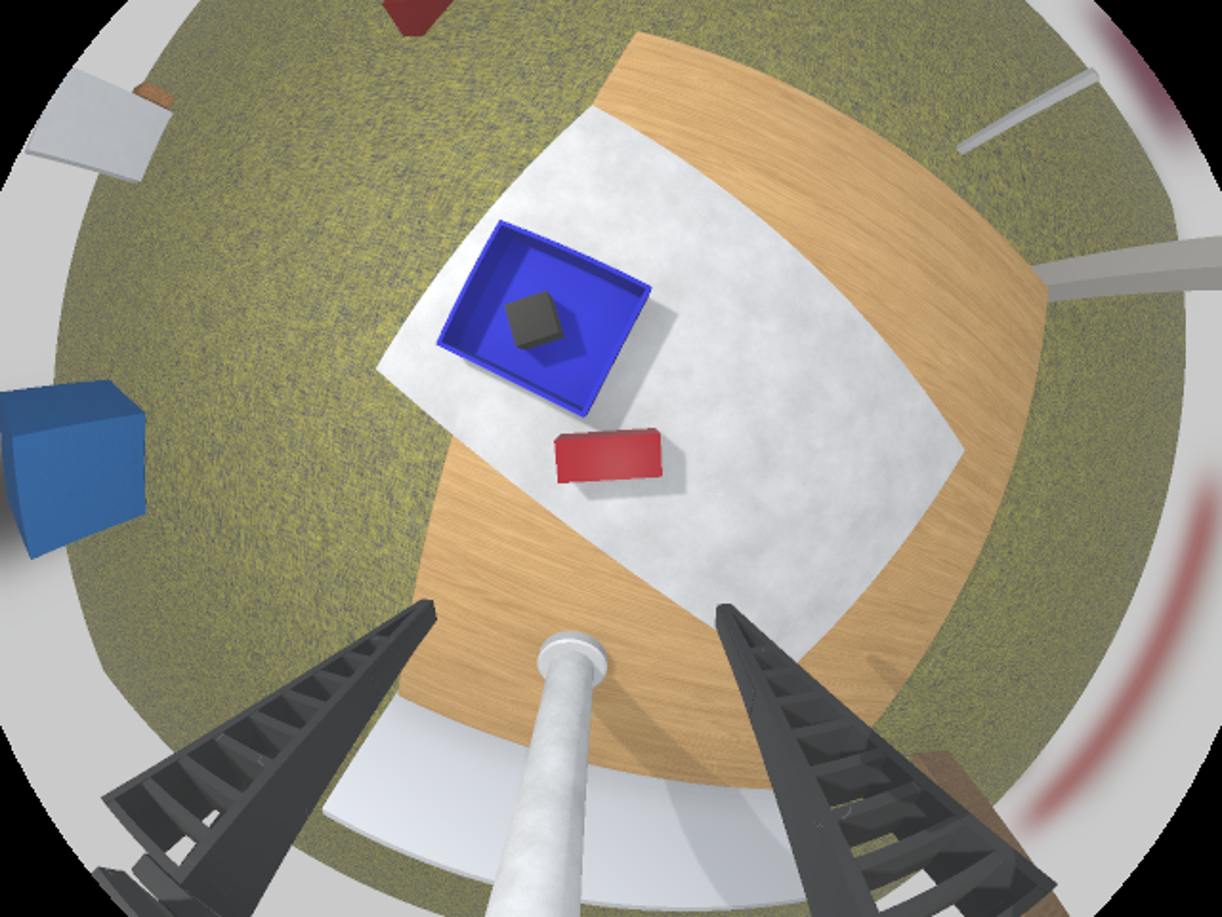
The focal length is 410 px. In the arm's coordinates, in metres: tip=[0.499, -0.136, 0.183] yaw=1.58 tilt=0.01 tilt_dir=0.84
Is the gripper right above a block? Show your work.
Block: at (608, 455)
Spot straight below the gripper: (600, 461)
Offset right in the picture: about 0.007 m
Offset up in the picture: about 0.005 m
Picture right, in the arm's axes = (cos(yaw), sin(yaw)) = (cos(1.58), sin(1.58)) = (-0.009, 1.000)
Picture up, in the arm's axes = (-sin(yaw), cos(yaw)) = (-1.000, -0.009)
Move = offset right * picture right + offset up * picture up = 0.007 * (-0.009, 1.000) + 0.005 * (-1.000, -0.009) = (-0.005, 0.007) m
Target = tip + move = (0.499, -0.136) + (-0.005, 0.007) = (0.494, -0.129) m
Length of the move = sqrt((-0.005)^2 + 0.007^2) = 0.009 m
Lined up (within 0.02 m)? 0.009 < 0.02, so yes
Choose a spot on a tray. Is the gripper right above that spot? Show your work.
Tray: at (577, 306)
Spot straight below the gripper: (600, 461)
Offset right in the picture: about -0.024 m
Offset up in the picture: about 0.159 m
Picture right, in the arm's axes = (cos(yaw), sin(yaw)) = (cos(1.58), sin(1.58)) = (-0.009, 1.000)
Picture up, in the arm's axes = (-sin(yaw), cos(yaw)) = (-1.000, -0.009)
Move = offset right * picture right + offset up * picture up = -0.024 * (-0.009, 1.000) + 0.159 * (-1.000, -0.009) = (-0.159, -0.025) m
Target = tip + move = (0.499, -0.136) + (-0.159, -0.025) = (0.340, -0.161) m
Length of the move = sqrt((-0.159)^2 + (-0.025)^2) = 0.161 m
Lined up (within 0.02 m)? 0.161 >= 0.02, so no
